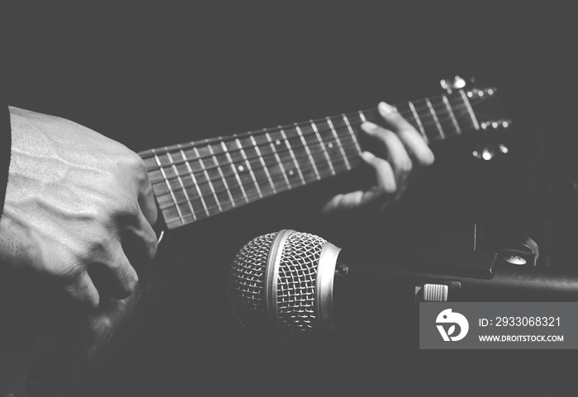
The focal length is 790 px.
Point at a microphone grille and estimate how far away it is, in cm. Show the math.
Position in the image: (286, 284)
Opposite edges: (261, 333), (294, 231)
Apparent size = sqrt((294 - 261)**2 + (333 - 231)**2) = 107 px
Physical size ~ 5.5 cm
Depth = focal length * physical size / apparent size = 790 * 5.5 / 107 = 40.6 cm
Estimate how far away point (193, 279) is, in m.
0.579
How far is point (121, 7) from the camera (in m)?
0.566
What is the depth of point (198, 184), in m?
0.536
